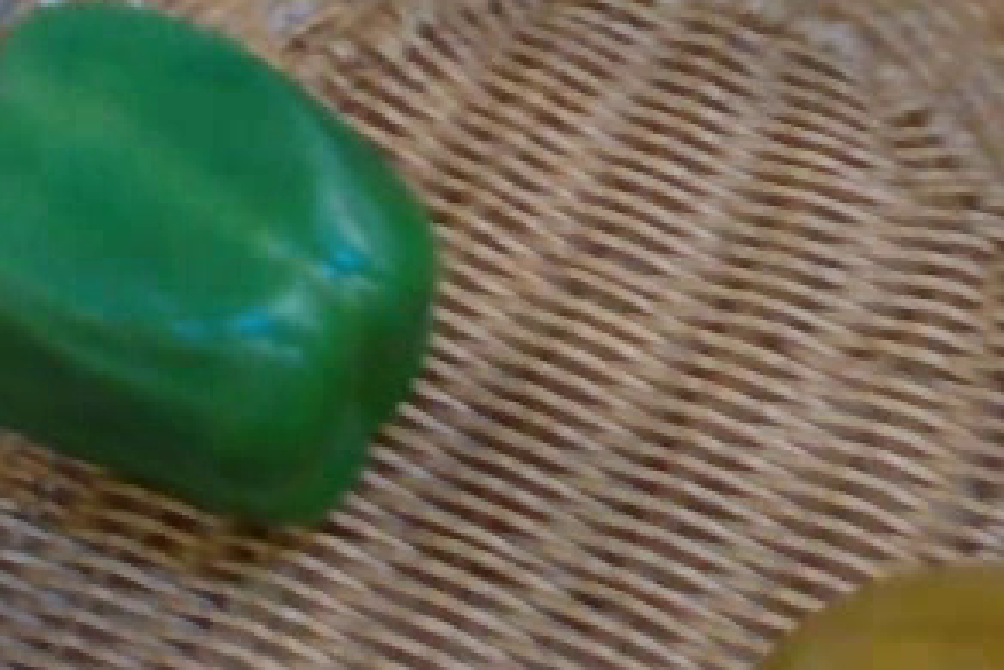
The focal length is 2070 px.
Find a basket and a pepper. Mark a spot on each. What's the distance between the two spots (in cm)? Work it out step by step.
Basket: pixel (909, 149), depth ≈ 40.0 cm
Pepper: pixel (153, 262), depth ≈ 31.8 cm
Offset across the image ≈ 13.0 cm
Depth offset = 40.0 - 31.8 = 8.2 cm
Distance = √(offset across the image² + depth offset²) = √(13.0² + 8.2²) = 15.4 cm
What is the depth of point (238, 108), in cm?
33.0
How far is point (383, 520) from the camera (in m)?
0.37
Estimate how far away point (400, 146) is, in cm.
40.1
